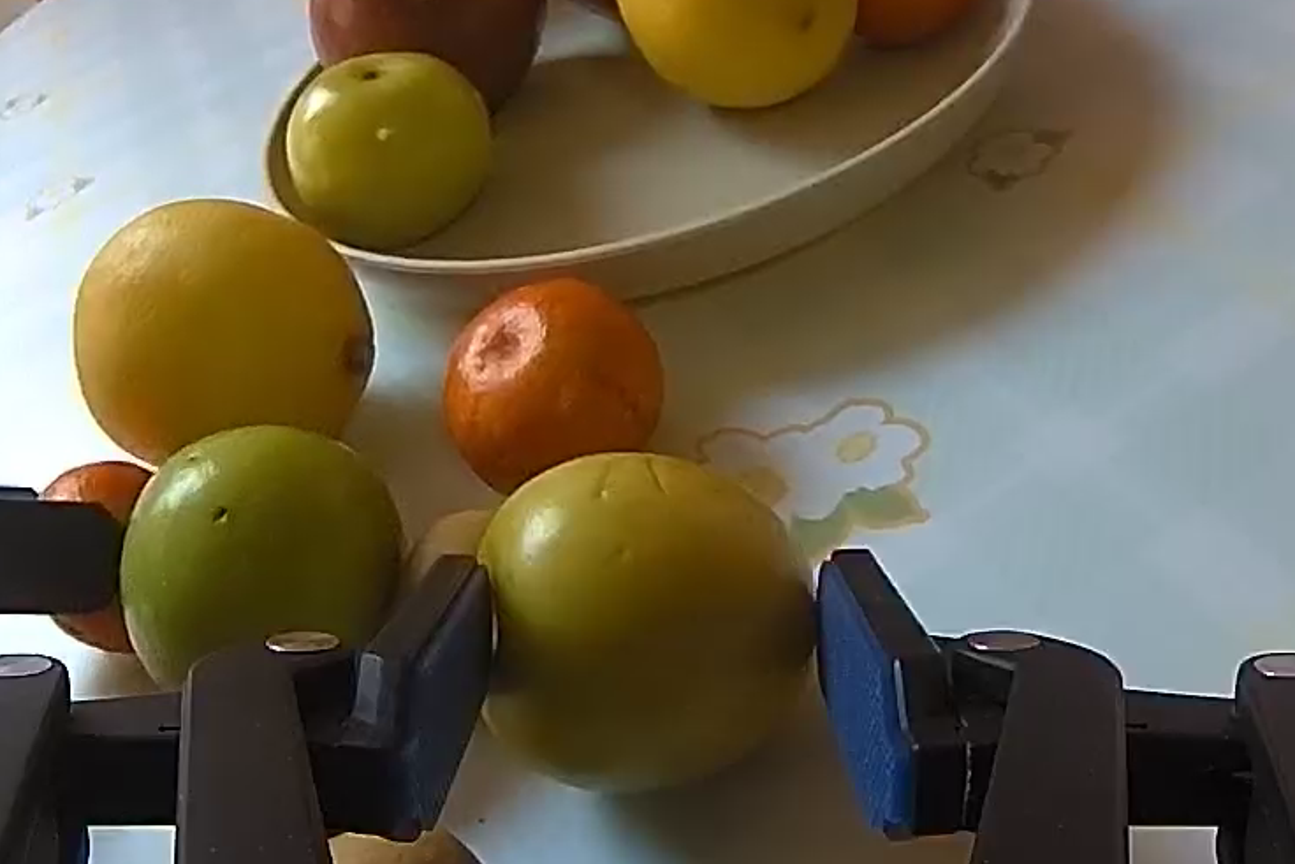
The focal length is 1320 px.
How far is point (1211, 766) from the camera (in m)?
0.09
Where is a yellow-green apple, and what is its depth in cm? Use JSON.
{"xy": [639, 616], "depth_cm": 12.7}
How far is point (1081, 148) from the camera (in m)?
0.29
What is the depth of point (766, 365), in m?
0.25
